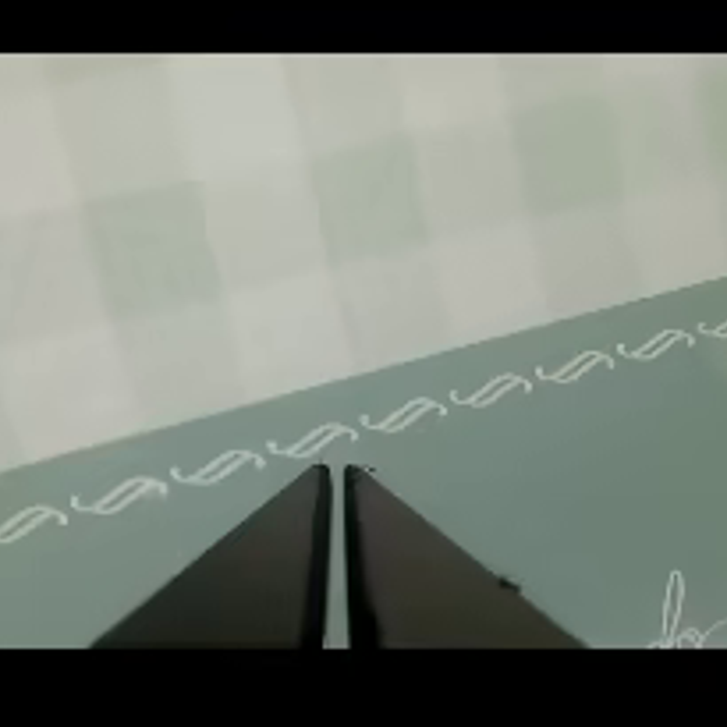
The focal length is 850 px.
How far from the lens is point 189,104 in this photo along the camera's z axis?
0.292 metres

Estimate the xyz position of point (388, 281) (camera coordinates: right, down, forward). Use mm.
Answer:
(9, -30, 313)

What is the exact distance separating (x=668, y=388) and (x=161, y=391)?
7.76 inches

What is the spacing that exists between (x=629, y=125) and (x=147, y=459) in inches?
8.70

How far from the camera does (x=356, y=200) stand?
0.308 meters

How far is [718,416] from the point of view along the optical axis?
1.138ft

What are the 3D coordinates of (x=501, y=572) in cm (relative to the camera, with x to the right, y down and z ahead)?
(5.3, 8.1, 32.9)

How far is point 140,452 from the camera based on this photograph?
0.295 metres

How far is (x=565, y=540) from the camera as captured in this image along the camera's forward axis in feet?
1.094

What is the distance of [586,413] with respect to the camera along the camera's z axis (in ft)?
1.094

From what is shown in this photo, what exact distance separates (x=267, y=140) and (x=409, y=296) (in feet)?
0.248

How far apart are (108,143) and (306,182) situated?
0.069m

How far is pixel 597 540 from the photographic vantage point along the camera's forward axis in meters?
0.336

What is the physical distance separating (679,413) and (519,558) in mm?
87

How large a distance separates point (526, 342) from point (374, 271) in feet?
0.215

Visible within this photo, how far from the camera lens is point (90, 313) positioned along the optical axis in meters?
0.289

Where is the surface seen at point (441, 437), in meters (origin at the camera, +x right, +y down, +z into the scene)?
(0.029, 0.028, 0.320)

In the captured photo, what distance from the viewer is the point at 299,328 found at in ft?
1.004
